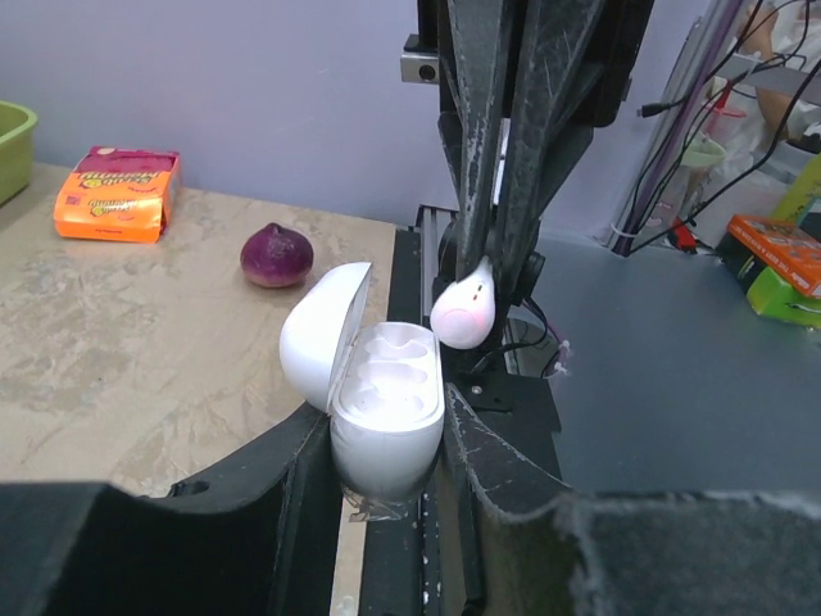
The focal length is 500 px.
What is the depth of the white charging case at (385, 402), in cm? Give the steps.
Physical size ~ 5.2 cm
Edge pixels: (319, 280), (426, 478)
Size in pixels = sqrt((426 - 319)**2 + (478 - 280)**2) = 225 px
Distance = focal length * physical size / size in pixels = 500 * 5.2 / 225 = 11.6 cm
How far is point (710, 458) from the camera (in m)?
0.447
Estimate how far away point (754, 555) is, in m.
0.031
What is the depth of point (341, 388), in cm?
11.0
